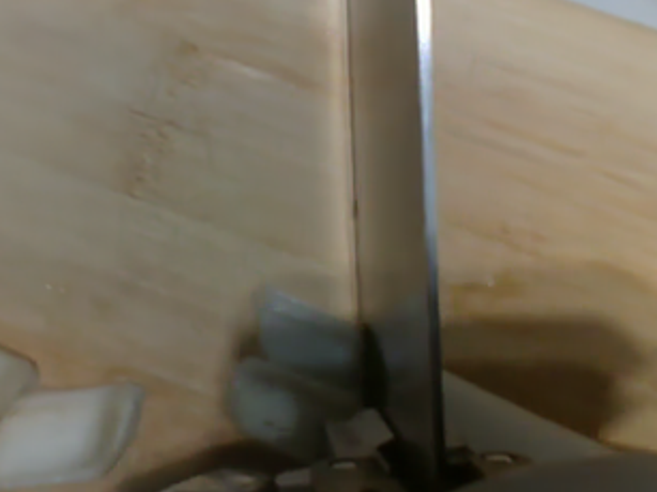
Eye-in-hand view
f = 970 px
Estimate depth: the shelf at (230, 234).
No shelf in view, so I can't say.
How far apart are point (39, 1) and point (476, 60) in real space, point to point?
~4.2 inches.
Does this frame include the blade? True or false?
True.
